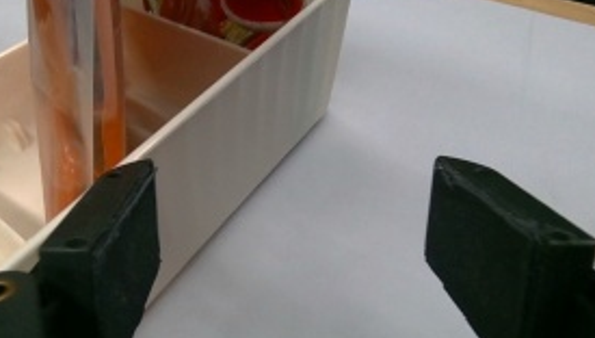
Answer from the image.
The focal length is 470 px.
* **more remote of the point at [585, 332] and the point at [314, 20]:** The point at [314, 20].
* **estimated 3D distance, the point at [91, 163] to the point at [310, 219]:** 12.3 cm.
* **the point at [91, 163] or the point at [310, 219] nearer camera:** The point at [91, 163].
